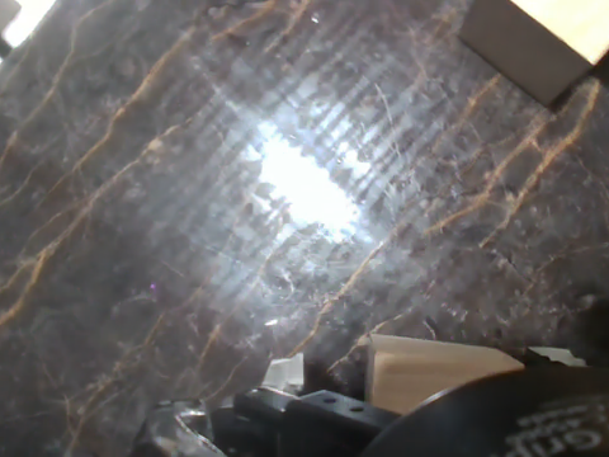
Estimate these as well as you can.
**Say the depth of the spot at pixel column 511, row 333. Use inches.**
11.2 inches

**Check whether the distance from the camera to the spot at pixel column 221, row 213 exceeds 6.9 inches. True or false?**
true

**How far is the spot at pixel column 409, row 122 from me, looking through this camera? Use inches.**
11.5 inches

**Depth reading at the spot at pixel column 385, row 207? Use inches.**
11.5 inches

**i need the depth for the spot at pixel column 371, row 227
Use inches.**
11.5 inches

